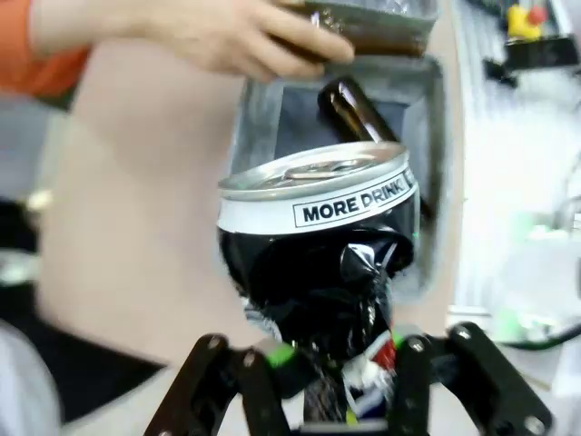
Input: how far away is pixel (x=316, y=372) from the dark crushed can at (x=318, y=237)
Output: around 5.0 cm
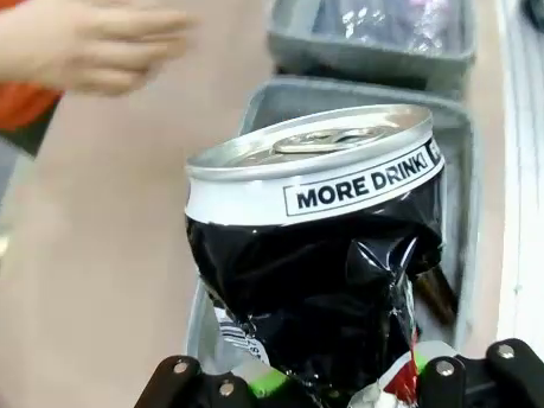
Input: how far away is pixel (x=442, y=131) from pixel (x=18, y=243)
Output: around 52.7 cm
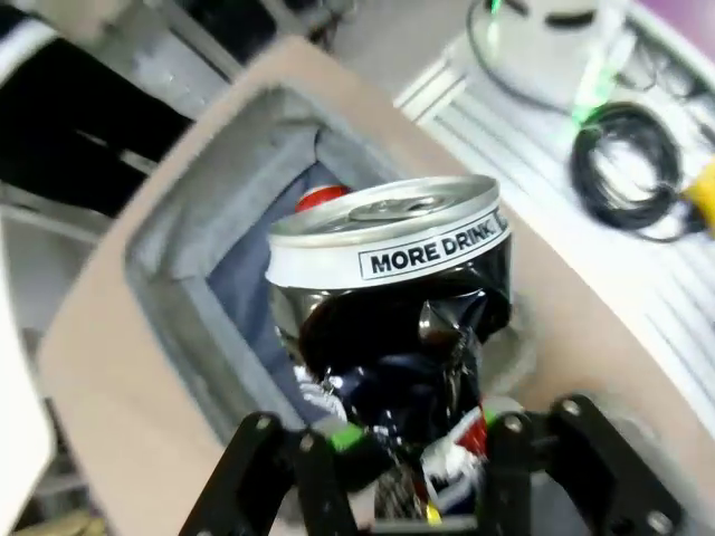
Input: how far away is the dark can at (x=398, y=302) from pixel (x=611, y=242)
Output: around 42.2 cm
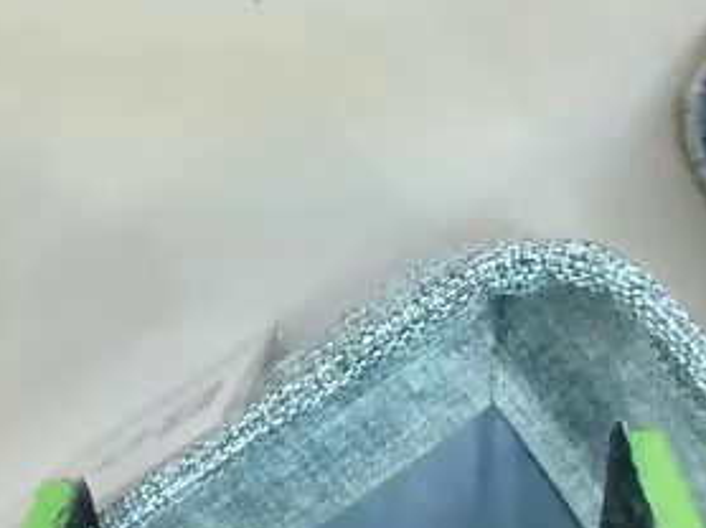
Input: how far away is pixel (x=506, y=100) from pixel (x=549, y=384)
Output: around 7.7 cm
